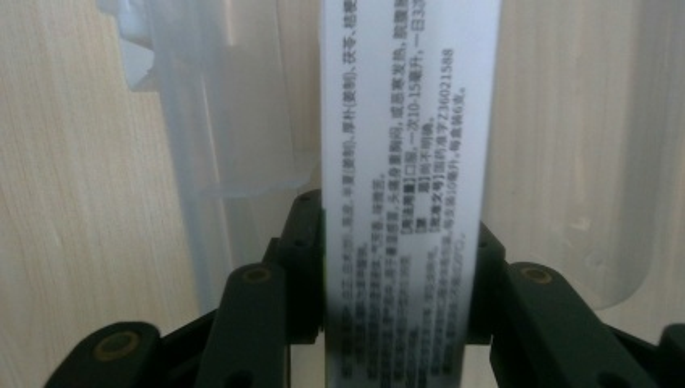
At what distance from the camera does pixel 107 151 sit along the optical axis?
16.8 cm

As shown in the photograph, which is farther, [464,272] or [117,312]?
[117,312]

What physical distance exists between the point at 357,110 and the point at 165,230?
153 millimetres

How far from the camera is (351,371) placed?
7.2cm

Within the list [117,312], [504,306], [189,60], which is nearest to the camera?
[504,306]

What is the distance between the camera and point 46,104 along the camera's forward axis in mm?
162

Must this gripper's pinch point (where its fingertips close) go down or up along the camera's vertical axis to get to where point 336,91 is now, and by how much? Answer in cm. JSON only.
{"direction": "up", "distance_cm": 2.4}

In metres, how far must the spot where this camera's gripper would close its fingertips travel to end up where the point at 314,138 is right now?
0.07

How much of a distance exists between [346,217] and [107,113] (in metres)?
0.15

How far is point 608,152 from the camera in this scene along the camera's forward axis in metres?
0.17

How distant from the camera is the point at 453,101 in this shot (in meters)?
0.06

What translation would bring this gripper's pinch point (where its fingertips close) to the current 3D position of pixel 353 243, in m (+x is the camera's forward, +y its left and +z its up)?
(-0.047, 0.007, -0.003)

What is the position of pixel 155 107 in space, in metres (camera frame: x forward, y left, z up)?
(0.163, 0.087, 0.040)

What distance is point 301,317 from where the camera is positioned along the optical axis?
7.7 centimetres

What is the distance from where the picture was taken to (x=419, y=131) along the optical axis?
6.1cm

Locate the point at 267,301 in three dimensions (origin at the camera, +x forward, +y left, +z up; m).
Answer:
(0.064, 0.014, -0.020)

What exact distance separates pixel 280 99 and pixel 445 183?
118mm

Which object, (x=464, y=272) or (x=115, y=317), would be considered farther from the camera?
(x=115, y=317)

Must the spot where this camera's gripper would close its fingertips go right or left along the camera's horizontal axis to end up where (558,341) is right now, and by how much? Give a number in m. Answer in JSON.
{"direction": "right", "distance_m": 0.025}

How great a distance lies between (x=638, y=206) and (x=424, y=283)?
176mm

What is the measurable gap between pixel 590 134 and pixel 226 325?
18.6 centimetres

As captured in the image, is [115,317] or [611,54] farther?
[115,317]

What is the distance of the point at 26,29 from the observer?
0.15m

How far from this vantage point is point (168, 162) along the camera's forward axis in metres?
0.17

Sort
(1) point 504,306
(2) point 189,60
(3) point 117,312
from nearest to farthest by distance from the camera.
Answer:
(1) point 504,306
(2) point 189,60
(3) point 117,312

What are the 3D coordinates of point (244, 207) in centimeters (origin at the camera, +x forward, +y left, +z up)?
(17.5, 4.8, -0.7)

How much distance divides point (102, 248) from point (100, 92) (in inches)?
3.06
